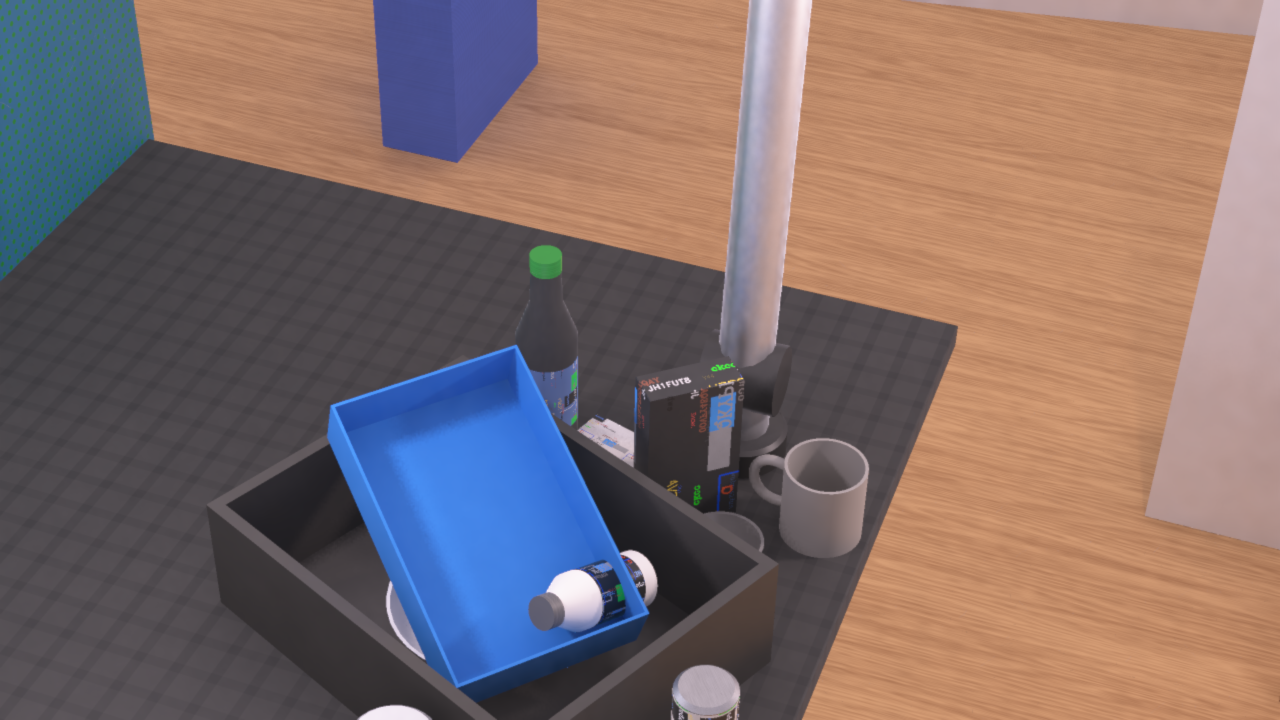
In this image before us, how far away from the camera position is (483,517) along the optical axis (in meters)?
1.81

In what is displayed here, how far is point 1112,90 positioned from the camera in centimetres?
441.0

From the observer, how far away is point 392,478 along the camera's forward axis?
5.956ft

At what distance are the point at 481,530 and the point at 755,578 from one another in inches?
9.57

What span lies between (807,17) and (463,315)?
1.978 feet

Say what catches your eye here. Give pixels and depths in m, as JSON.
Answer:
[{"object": "bin", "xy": [478, 519], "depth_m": 1.811}]

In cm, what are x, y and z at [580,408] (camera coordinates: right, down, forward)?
(-6.0, 4.9, 211.3)

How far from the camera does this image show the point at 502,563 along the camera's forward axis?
179.5 centimetres

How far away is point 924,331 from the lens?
7.296 ft

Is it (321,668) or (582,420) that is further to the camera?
(582,420)

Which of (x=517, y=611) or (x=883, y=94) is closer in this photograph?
(x=517, y=611)

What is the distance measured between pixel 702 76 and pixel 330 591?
2.83m

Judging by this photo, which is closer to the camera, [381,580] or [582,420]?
[381,580]

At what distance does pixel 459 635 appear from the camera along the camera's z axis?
175.6cm

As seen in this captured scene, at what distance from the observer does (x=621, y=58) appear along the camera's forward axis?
447.5cm

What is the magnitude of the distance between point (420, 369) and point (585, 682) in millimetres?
471

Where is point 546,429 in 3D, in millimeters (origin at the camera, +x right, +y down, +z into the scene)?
(-82, 61, 1825)

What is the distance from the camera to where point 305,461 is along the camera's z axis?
1.87 metres
